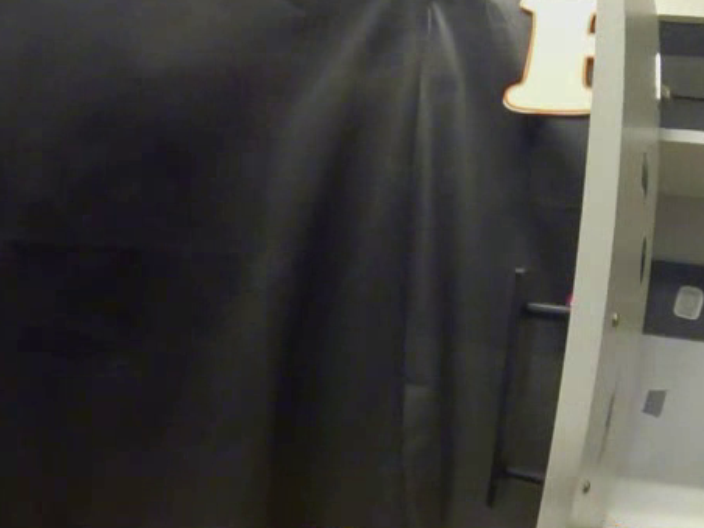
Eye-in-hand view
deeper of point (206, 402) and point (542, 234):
Point (542, 234).
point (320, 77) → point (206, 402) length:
49 centimeters.
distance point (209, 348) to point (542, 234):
52 centimeters.
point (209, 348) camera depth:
53 centimeters.
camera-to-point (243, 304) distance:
57 centimeters.
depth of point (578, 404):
19 centimeters.
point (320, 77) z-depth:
65 centimeters.
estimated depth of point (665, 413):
58 centimeters.
